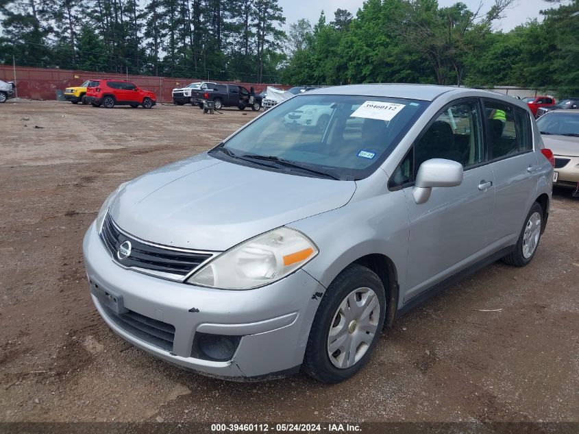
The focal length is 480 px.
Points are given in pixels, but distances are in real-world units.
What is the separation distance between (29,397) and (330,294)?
5.62 feet

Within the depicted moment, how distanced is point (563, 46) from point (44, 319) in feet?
125

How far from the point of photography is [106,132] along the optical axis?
15422 mm

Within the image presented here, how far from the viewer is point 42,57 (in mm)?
53000

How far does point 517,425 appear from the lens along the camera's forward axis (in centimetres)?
254

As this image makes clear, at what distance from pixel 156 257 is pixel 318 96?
2.16 m

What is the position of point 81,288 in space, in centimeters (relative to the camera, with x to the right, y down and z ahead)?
(-169, 59, 388)

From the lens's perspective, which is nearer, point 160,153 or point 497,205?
point 497,205

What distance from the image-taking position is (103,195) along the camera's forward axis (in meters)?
7.03

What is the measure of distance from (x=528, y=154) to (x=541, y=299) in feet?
4.38

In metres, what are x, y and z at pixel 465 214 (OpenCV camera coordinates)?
(1.30, -0.02, 3.52)

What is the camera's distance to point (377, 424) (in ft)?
8.16

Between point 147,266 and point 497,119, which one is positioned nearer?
point 147,266

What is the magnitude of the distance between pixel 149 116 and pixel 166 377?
73.4 ft

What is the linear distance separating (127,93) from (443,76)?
97.8 feet

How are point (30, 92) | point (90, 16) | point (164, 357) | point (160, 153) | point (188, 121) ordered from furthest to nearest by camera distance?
1. point (90, 16)
2. point (30, 92)
3. point (188, 121)
4. point (160, 153)
5. point (164, 357)

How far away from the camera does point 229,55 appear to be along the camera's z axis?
7125cm

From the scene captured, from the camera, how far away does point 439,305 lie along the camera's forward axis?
154 inches

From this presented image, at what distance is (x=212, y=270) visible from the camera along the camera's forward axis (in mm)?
2344

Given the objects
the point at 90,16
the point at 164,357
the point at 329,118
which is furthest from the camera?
the point at 90,16

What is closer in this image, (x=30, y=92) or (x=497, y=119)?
(x=497, y=119)

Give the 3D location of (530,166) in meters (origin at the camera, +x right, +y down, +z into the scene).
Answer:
(2.23, -0.46, 4.41)

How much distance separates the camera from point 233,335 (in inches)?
90.4
